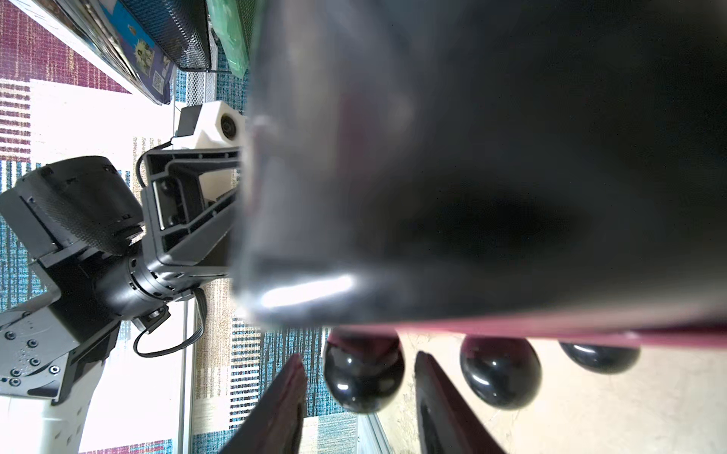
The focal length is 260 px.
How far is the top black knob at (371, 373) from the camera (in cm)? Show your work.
Physical span: about 2.8 cm
Edge pixels: (323, 368), (403, 377)
Span in pixels = sqrt((403 - 323)^2 + (377 - 368)^2) = 81 px
Depth = focal length * physical span / span in pixels = 260 * 2.8 / 81 = 9.0 cm
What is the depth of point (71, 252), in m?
0.194
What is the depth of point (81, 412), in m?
0.224
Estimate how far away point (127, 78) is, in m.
0.325
